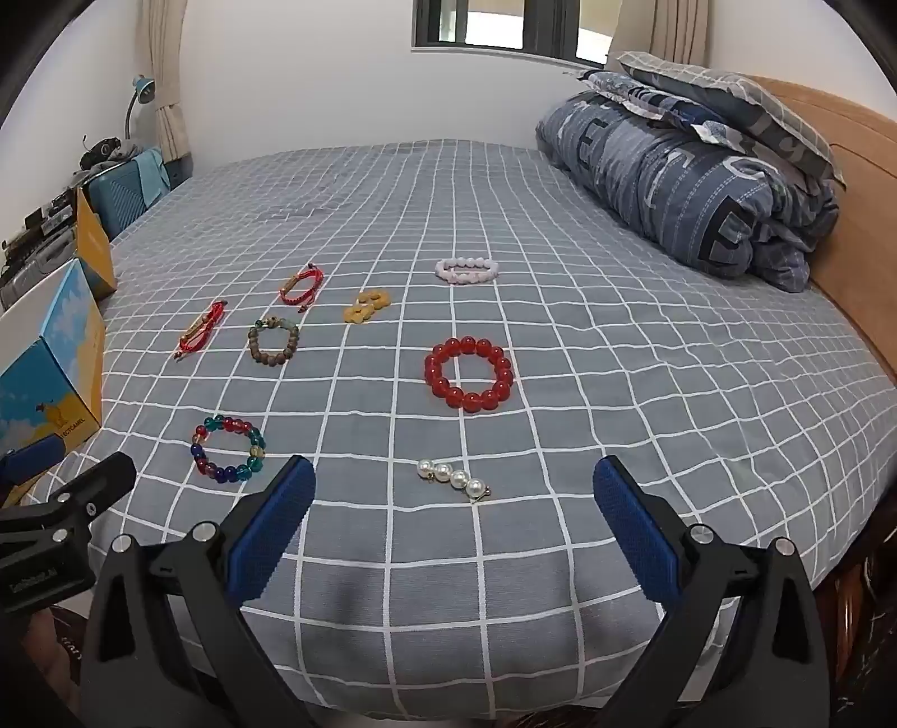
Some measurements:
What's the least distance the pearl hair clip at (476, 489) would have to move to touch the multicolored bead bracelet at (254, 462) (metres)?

0.106

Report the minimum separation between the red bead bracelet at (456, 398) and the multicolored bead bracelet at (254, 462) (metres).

0.130

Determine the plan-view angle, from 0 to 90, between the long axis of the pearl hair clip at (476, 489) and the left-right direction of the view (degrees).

29

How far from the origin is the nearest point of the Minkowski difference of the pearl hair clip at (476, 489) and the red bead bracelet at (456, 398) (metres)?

0.051

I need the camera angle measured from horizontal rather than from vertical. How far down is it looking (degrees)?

41

